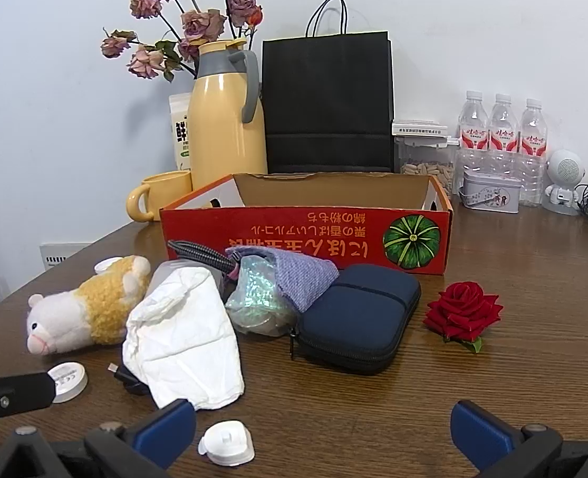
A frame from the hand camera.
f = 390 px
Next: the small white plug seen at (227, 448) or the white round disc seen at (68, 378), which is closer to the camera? The small white plug
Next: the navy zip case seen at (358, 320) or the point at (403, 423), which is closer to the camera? The point at (403, 423)
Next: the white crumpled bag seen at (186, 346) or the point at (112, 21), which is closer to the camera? The white crumpled bag seen at (186, 346)
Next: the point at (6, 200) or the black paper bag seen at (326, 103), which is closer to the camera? The black paper bag seen at (326, 103)
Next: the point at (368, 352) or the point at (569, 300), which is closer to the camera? The point at (368, 352)
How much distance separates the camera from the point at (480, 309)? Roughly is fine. 11 in
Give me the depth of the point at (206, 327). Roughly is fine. 10 in
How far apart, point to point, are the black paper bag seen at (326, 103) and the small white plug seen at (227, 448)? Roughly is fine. 26 in
